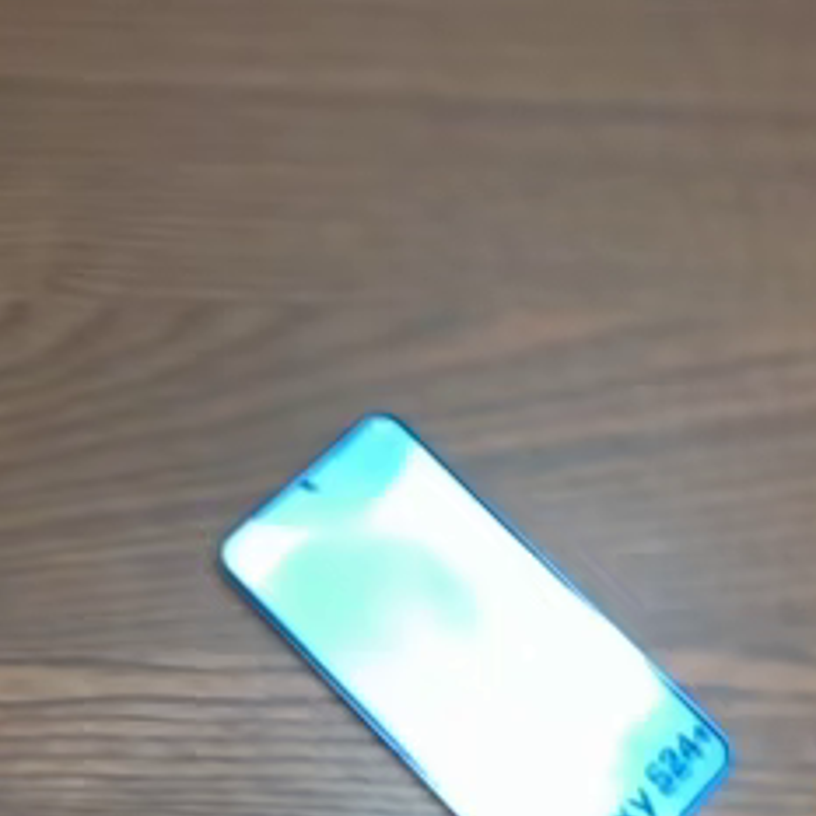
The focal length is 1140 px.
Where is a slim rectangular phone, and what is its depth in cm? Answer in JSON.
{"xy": [555, 740], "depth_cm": 34.2}
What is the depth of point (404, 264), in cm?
39.6
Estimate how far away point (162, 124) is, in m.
0.402
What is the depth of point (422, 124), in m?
0.414
